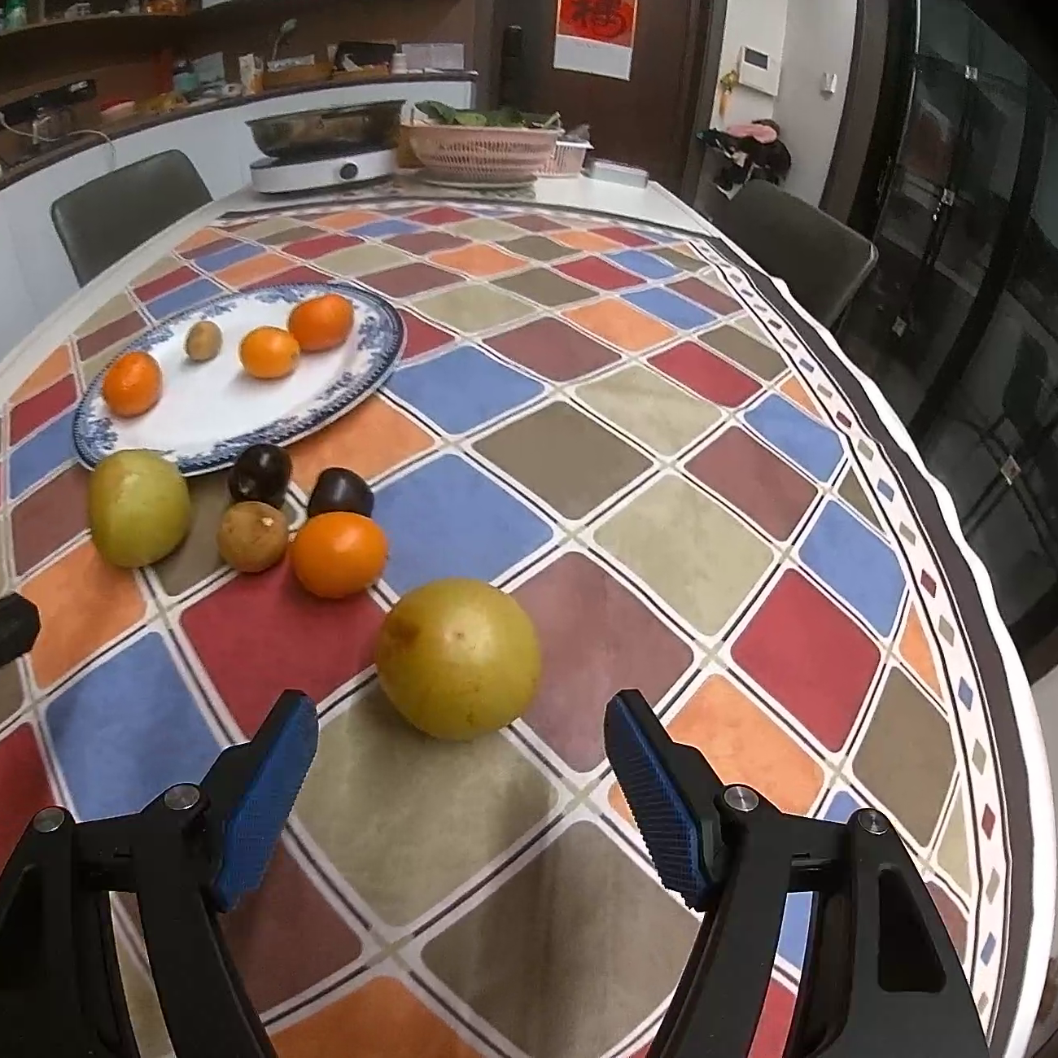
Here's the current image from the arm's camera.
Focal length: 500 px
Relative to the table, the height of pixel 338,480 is 0.022 metres.
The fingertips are 0.033 metres off the table.
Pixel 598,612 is 0.000 metres above the table.
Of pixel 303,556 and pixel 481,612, pixel 303,556 is lower.
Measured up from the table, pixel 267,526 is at 0.021 metres.
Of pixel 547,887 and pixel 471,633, pixel 471,633 is higher.
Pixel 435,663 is 0.042 metres above the table.
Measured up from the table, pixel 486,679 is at 0.039 metres.
